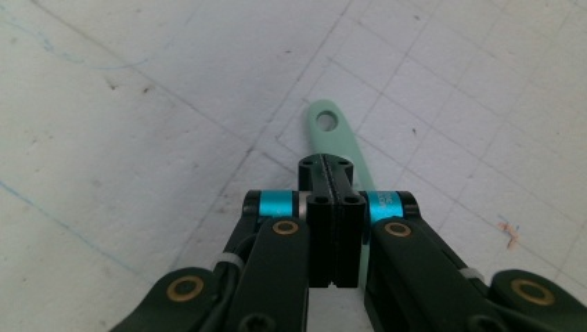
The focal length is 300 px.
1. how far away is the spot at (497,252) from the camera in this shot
12 centimeters.
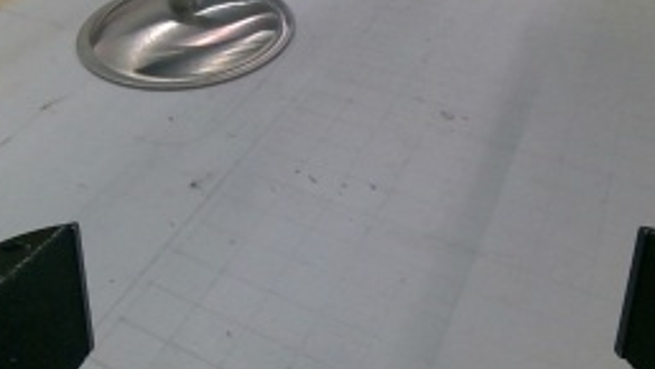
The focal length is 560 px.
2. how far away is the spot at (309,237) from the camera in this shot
25 centimeters.
